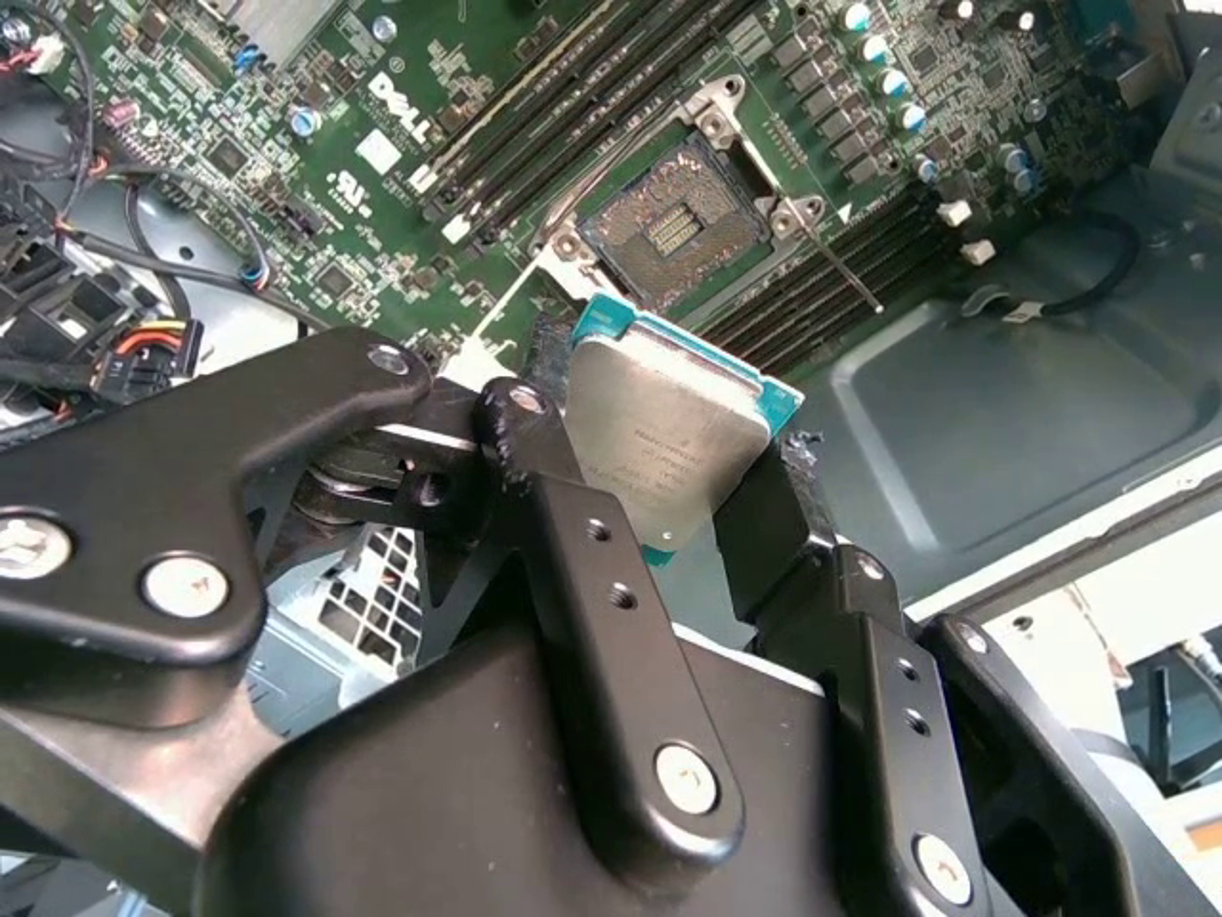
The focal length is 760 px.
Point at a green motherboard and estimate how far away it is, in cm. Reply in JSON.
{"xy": [711, 161], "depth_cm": 28.3}
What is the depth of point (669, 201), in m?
0.291
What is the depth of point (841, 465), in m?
0.286
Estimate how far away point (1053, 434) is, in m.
0.235
